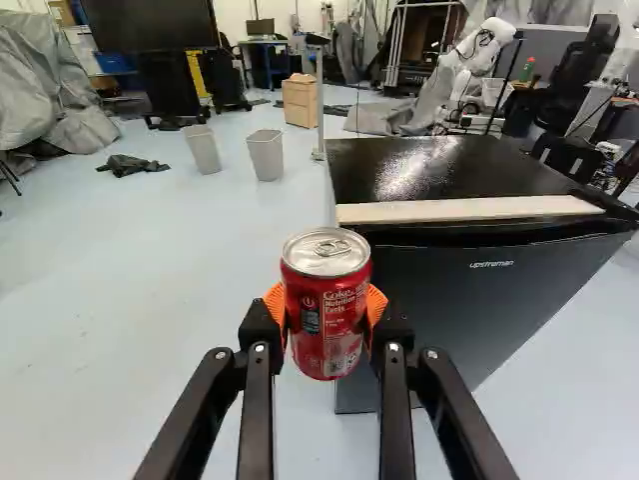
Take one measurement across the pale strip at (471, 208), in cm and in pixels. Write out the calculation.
Actual span ≈ 42.0 cm
Edges: (336, 214), (591, 204)
Span in the image = √((591 − 336)² + (214 − 204)²) = 255 px
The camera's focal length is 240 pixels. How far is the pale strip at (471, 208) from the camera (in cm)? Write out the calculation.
Distance = focal length × actual span ÷ span in the image = 240 × 42.0 ÷ 255 = 39.5 cm
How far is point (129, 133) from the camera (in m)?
3.384
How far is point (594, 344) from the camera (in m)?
1.021
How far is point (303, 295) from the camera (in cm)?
14.6
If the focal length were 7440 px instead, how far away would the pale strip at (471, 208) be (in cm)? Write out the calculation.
Distance = focal length × actual span ÷ span in the image = 7440 × 42.0 ÷ 255 = 1225.4 cm
